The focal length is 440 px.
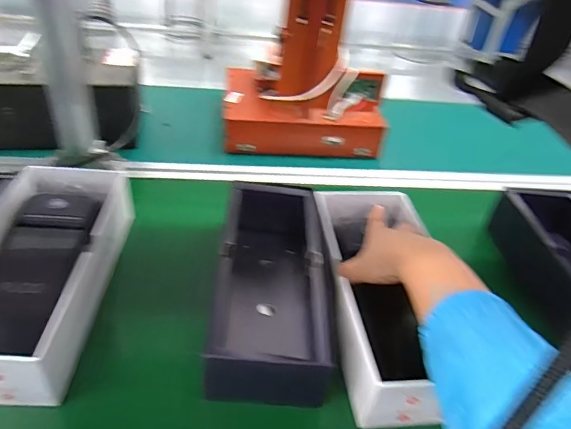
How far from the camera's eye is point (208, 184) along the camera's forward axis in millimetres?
659

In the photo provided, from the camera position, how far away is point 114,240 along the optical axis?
0.531 metres

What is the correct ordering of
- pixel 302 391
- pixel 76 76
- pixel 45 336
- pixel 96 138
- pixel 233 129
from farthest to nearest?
pixel 233 129 > pixel 96 138 > pixel 76 76 > pixel 302 391 > pixel 45 336

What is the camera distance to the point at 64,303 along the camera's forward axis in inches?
15.33

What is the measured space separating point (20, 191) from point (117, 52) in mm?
324

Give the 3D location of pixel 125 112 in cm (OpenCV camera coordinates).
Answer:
(-24.9, -15.9, 67.0)

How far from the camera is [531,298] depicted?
1.880 ft

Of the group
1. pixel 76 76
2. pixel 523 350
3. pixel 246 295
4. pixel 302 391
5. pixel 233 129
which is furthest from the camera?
pixel 233 129

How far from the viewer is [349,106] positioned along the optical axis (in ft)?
2.399

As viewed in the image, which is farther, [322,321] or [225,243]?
[225,243]

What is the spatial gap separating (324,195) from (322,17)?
302mm

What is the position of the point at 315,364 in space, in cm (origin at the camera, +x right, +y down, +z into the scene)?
(2.8, 13.7, 41.4)

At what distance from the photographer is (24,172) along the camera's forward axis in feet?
1.724

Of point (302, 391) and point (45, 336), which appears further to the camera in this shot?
point (302, 391)

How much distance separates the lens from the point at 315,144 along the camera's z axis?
2.430 ft

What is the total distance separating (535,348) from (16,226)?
0.514 metres

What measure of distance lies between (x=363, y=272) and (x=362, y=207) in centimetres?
10.3

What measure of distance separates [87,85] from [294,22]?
321 millimetres

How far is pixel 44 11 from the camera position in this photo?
1.643 ft

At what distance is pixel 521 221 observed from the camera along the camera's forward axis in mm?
581

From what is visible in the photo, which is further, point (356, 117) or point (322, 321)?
point (356, 117)

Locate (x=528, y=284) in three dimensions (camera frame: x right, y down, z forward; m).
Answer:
(0.310, 0.089, 0.575)

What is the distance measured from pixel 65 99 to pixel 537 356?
1.940 feet
